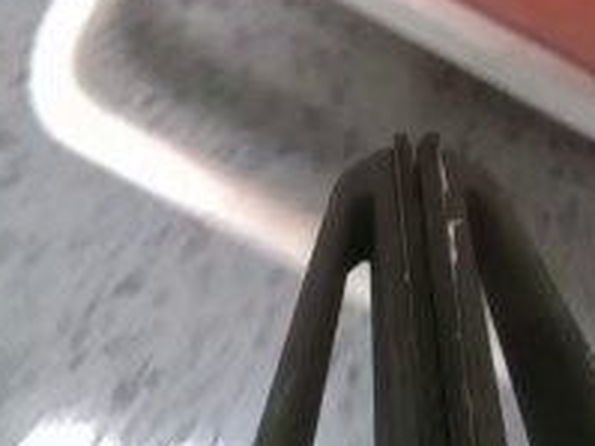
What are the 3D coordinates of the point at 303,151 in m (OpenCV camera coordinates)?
(0.002, -0.016, 0.222)

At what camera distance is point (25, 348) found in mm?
227

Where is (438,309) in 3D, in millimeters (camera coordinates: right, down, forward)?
(13, 8, 91)

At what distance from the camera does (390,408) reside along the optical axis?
0.268 feet

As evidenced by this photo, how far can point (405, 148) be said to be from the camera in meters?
0.117

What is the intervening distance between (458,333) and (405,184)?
27 mm

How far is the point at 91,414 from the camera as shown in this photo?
0.227m

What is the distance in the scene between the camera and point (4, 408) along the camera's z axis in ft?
0.749

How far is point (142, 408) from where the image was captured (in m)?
0.226

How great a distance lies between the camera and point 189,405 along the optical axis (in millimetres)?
226

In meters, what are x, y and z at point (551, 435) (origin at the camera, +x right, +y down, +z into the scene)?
(0.023, 0.019, 0.085)

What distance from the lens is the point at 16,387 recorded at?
228 mm

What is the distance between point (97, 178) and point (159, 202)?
1.5cm

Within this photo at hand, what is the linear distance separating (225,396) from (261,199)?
6.4 cm

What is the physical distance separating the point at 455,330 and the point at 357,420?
0.460 ft

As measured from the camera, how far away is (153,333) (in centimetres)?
22.6

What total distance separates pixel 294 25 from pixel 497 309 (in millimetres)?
135
